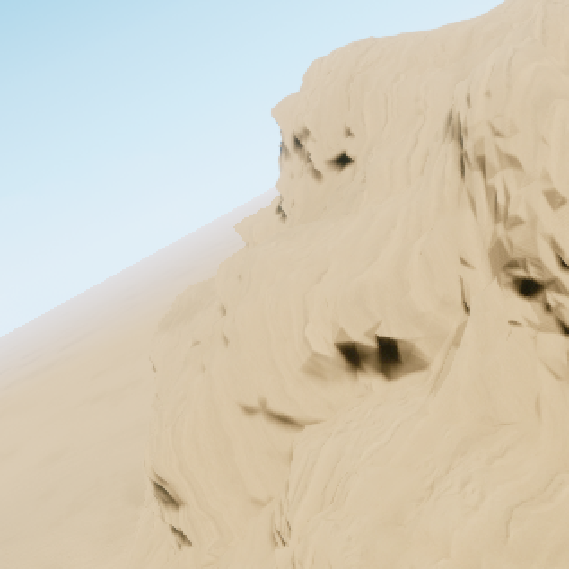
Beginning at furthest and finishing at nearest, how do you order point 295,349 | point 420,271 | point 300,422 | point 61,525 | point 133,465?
point 133,465
point 61,525
point 300,422
point 295,349
point 420,271

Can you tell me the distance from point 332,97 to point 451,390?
18.4 metres

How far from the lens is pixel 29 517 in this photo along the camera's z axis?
220ft

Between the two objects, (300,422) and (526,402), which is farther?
(300,422)

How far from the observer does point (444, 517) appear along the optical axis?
1511cm

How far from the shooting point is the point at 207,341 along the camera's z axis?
85.0 feet

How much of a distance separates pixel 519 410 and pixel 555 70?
36.1 ft

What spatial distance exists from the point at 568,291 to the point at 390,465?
748 centimetres

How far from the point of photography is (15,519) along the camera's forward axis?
69.3m

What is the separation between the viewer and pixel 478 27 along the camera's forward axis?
26648mm

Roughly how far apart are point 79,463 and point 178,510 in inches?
2329

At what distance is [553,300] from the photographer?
56.2 ft

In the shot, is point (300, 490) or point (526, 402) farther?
point (300, 490)

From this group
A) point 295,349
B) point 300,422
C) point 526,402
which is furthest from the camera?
point 300,422

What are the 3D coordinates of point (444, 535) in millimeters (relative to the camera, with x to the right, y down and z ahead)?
(4120, 6401, 14846)

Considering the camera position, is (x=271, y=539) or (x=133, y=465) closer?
(x=271, y=539)

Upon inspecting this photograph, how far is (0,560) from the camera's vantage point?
186ft

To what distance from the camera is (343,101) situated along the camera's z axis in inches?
1182

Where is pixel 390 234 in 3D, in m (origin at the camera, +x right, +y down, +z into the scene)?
(3.96, -1.89, 21.02)

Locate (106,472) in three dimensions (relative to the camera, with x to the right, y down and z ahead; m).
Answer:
(-20.75, 22.04, 70.01)

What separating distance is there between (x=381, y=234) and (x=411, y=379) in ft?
18.2

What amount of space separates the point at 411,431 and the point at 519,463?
3.33 metres

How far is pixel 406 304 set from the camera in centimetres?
1976
